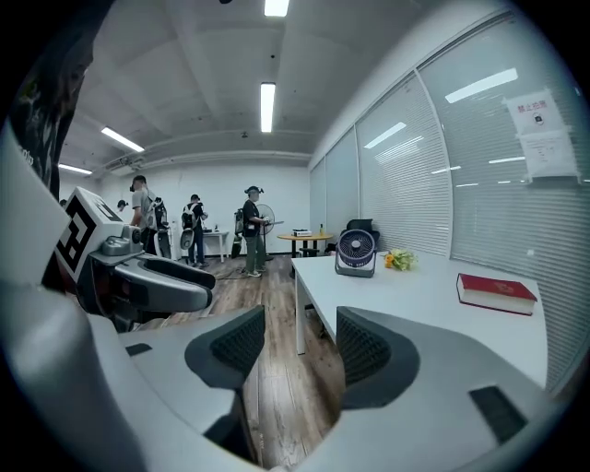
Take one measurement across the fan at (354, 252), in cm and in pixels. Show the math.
Real size ≈ 16.0 cm
Edge pixels: (335, 251), (375, 254)
Apparent size = √((375 − 335)² + (254 − 251)²) = 40 px
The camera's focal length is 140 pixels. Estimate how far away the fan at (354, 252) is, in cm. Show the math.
Distance from the camera = focal length × real size / apparent size = 140 × 16.0 / 40 = 56.0 cm
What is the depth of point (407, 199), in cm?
101.0
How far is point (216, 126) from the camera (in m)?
2.88
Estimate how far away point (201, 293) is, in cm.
11.0
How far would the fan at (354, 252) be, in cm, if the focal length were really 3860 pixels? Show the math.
Distance from the camera = focal length × real size / apparent size = 3860 × 16.0 / 40 = 1544.0 cm
